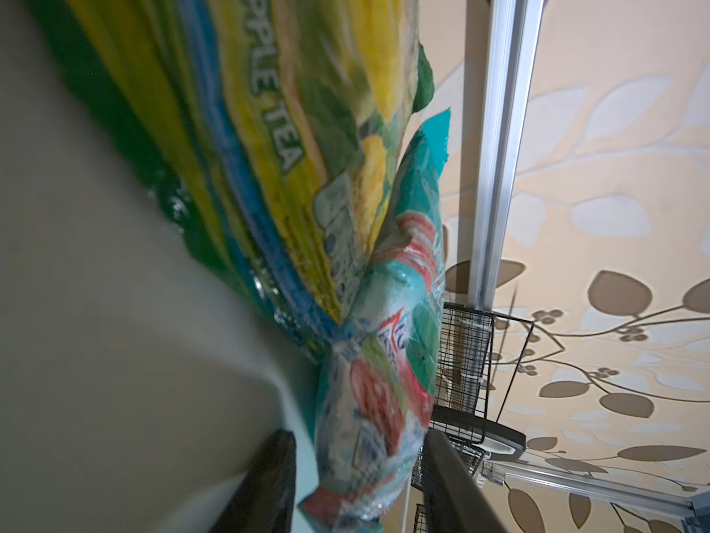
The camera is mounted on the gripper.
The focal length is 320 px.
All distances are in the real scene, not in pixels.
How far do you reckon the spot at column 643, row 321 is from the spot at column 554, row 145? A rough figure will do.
Roughly 0.27 metres.
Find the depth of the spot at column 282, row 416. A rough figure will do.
Roughly 0.09 metres.
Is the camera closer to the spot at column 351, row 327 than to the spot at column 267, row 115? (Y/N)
N.
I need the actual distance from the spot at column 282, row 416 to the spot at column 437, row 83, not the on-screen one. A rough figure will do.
Roughly 0.26 metres.
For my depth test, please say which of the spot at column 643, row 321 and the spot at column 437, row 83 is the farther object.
The spot at column 643, row 321.
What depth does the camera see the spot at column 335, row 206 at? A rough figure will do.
Roughly 0.07 metres.
